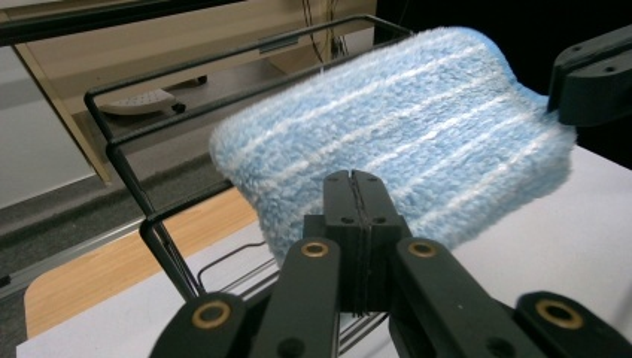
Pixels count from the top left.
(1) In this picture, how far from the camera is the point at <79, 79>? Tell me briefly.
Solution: Close to 108.0 cm.
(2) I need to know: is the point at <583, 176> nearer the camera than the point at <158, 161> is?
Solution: yes
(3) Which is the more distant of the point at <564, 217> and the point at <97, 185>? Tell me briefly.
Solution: The point at <97, 185>, by depth.
